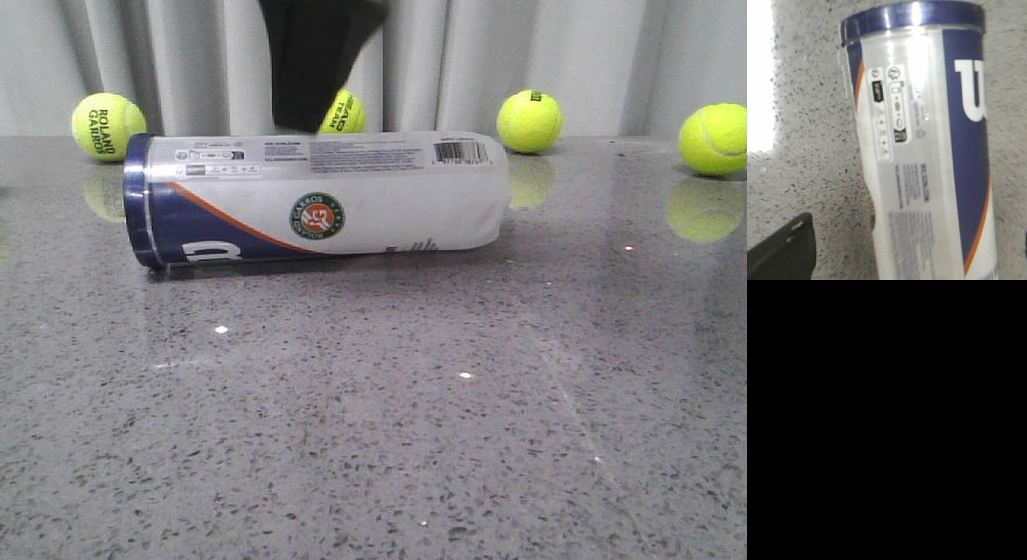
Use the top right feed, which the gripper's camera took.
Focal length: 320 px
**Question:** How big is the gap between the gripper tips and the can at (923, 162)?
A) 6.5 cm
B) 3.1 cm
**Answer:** B)

